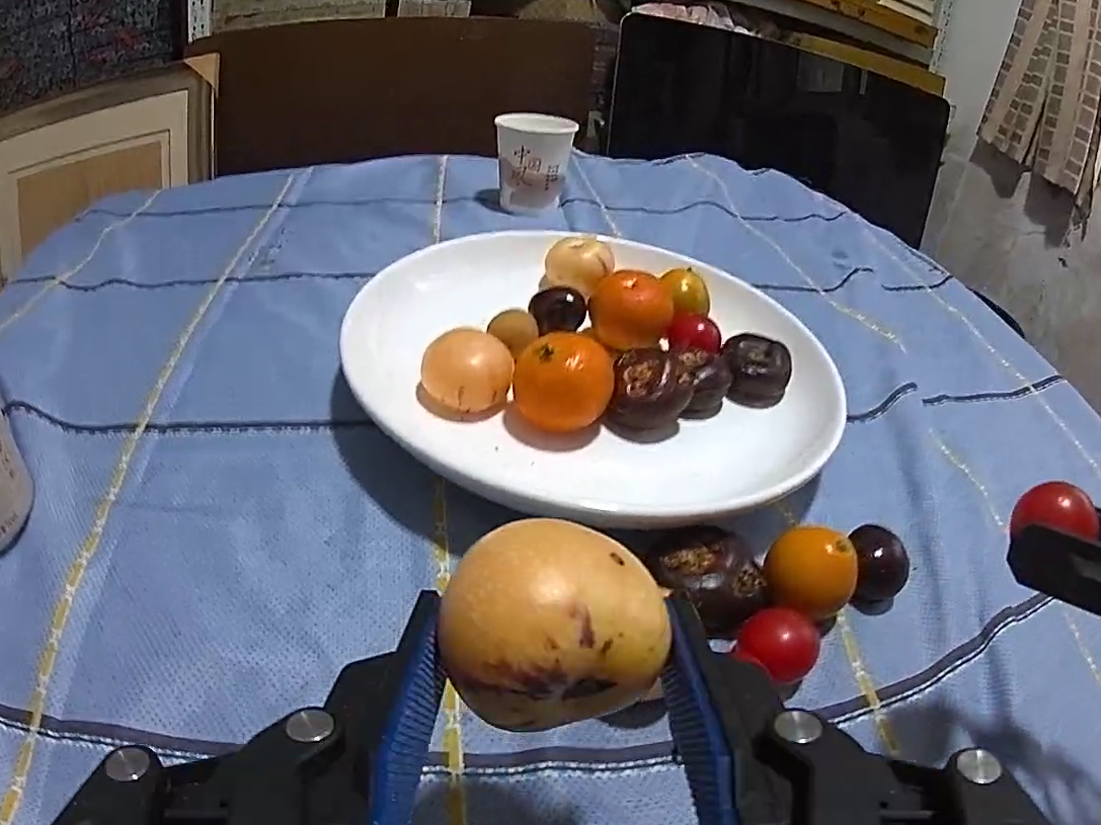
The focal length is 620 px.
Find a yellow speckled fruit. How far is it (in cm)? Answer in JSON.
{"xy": [551, 631], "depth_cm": 9.4}
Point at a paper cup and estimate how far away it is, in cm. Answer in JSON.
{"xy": [535, 142], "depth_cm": 47.3}
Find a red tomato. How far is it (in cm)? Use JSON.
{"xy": [776, 640], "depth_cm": 19.5}
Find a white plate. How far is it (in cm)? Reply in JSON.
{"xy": [731, 462], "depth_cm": 28.5}
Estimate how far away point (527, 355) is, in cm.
26.9
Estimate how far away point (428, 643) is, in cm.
10.1
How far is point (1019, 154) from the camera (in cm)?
109.1
